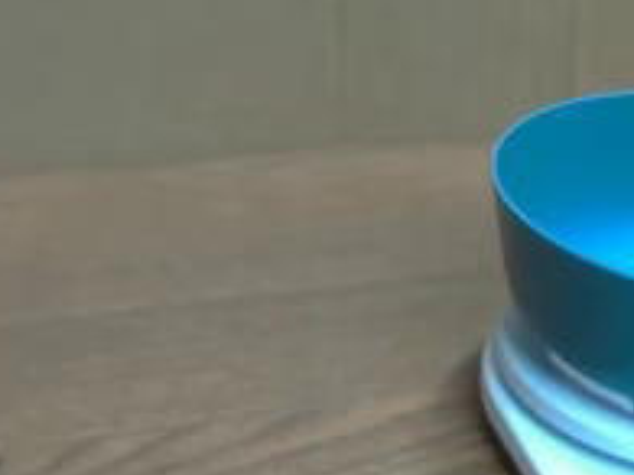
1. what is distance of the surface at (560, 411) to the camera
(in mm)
344mm.
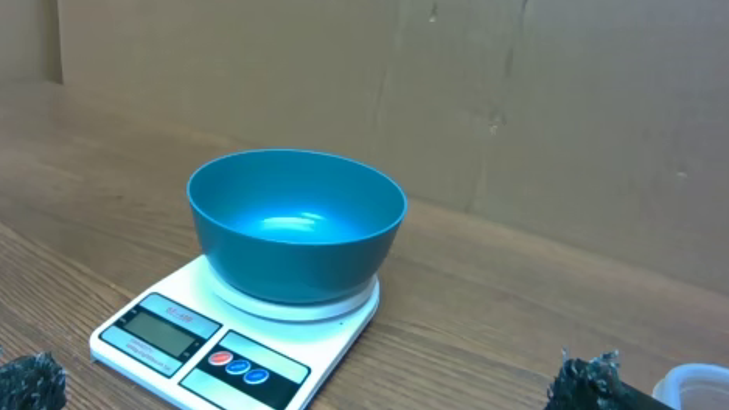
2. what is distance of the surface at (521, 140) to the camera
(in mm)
604mm.
